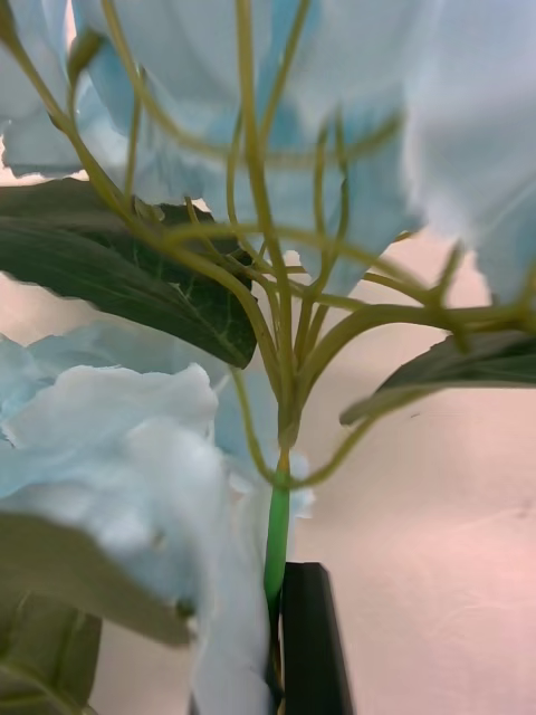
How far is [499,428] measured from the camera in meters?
0.155

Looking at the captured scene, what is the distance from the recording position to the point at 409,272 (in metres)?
0.159

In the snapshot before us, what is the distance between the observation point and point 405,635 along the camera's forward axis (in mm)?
154

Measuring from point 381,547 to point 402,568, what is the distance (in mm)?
10

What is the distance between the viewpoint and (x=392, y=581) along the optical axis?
6.10 inches

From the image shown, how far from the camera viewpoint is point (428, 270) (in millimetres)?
159

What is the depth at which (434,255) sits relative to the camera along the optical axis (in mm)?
159

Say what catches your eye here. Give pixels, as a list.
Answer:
- green stem (275, 537)

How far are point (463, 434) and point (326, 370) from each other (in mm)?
54

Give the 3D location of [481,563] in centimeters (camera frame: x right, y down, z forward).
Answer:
(7.8, 7.2, 15.4)

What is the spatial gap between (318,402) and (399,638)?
0.289 ft

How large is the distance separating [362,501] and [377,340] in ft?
0.190

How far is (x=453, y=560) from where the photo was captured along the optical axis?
154mm

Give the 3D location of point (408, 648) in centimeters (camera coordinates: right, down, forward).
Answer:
(5.2, 10.2, 15.4)

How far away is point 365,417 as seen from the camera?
0.158m
